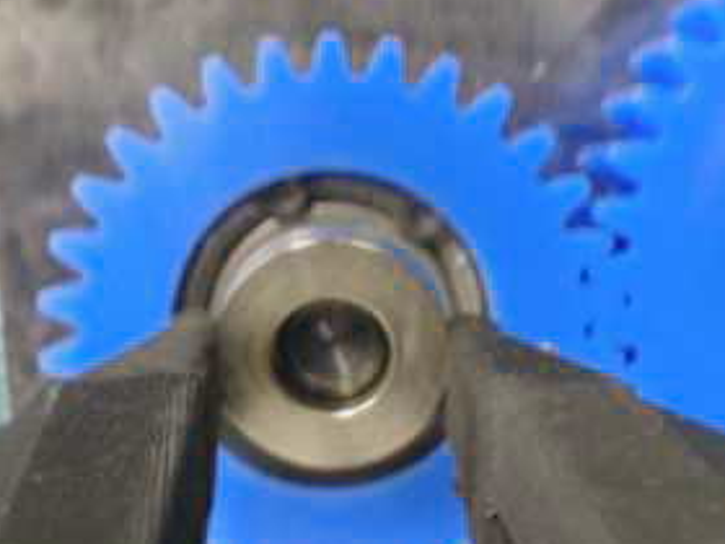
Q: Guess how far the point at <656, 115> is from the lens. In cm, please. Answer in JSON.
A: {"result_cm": 18}
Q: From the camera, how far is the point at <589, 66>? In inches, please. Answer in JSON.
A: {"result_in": 9}
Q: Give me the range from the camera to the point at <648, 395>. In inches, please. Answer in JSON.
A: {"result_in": 7}
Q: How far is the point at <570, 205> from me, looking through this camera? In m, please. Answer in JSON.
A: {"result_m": 0.18}
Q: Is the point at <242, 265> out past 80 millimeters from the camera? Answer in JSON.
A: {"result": true}
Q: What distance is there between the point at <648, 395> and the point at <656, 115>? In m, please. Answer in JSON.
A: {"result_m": 0.03}
